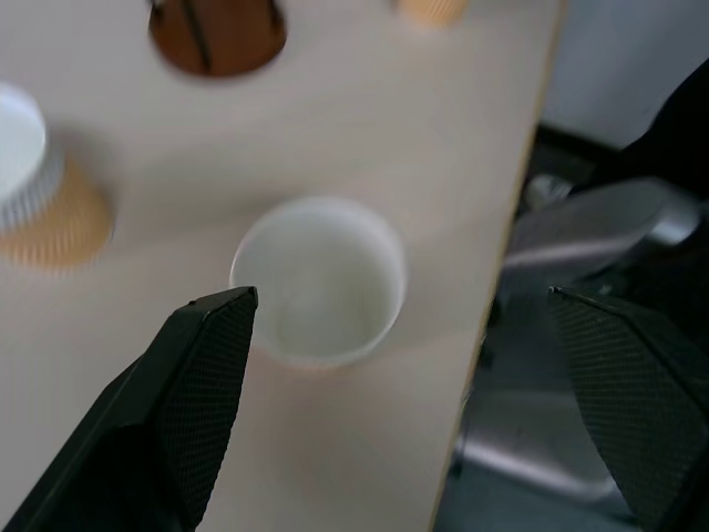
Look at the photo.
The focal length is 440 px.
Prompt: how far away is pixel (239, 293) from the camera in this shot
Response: around 0.095 meters

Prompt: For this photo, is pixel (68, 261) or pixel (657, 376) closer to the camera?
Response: pixel (657, 376)

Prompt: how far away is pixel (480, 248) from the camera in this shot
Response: around 0.290 meters

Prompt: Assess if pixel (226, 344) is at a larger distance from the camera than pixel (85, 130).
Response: no

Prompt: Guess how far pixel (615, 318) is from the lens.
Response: around 0.079 meters

